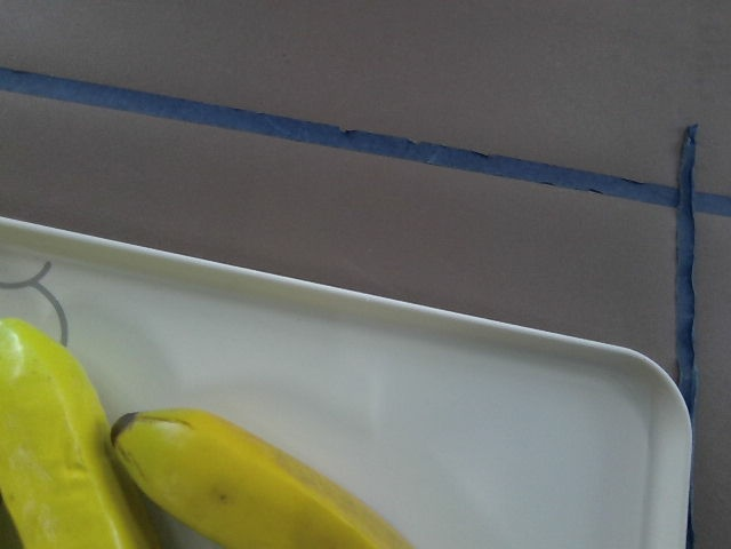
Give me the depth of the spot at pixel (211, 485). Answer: 6.6in
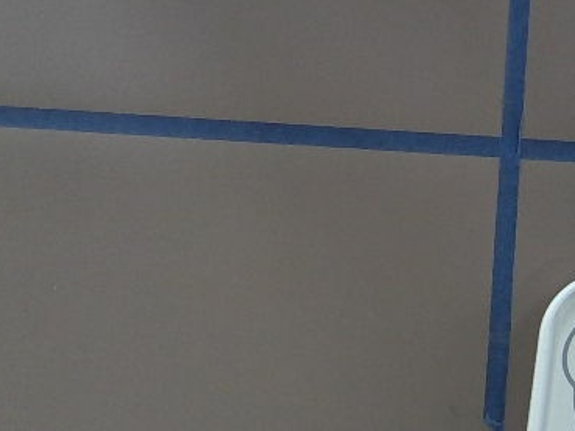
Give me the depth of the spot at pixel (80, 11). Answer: 14.4in
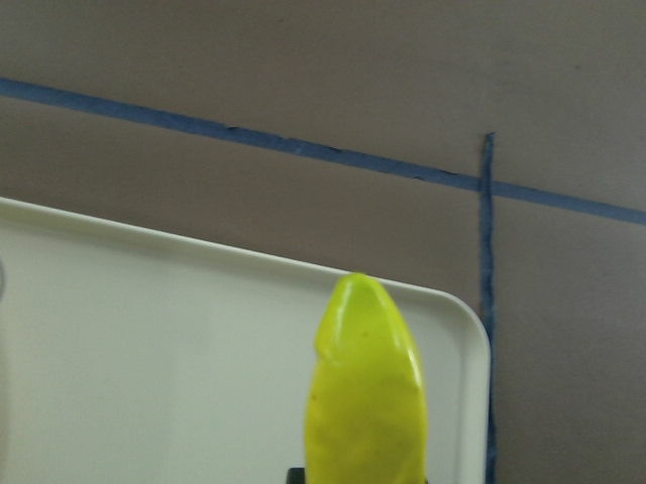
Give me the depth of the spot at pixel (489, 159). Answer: 12.2in
